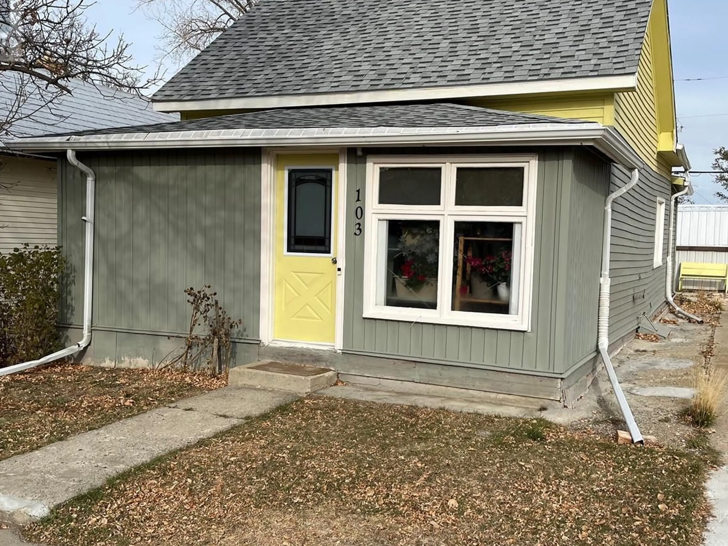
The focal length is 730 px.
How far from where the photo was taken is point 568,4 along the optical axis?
31.1ft

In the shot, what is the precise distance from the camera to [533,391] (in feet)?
21.7

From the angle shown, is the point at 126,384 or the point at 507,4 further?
the point at 507,4

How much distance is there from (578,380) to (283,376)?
291 centimetres

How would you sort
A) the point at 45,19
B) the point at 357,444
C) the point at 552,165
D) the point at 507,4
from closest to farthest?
the point at 357,444
the point at 552,165
the point at 45,19
the point at 507,4

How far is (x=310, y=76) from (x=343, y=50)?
82cm

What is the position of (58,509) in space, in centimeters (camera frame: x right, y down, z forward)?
(-176, 136, 429)

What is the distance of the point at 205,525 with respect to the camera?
13.4ft

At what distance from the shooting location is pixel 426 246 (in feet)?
23.1

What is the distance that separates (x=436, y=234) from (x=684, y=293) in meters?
15.4

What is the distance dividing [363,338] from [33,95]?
918 centimetres

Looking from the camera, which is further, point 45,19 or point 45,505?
point 45,19

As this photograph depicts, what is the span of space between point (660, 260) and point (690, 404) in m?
8.62

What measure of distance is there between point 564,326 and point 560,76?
2.97 metres

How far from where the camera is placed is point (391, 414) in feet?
20.6

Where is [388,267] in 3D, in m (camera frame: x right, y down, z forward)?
(0.24, -0.05, 7.22)

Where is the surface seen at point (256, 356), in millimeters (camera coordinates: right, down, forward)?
(-1141, 889, 7873)

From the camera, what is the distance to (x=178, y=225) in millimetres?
8123

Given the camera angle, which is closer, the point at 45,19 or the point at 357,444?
the point at 357,444

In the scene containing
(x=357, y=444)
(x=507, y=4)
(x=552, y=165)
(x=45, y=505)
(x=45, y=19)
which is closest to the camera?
(x=45, y=505)

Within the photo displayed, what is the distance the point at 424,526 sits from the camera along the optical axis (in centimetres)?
401

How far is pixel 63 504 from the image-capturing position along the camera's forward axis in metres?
4.33

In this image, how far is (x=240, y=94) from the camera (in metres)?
9.68
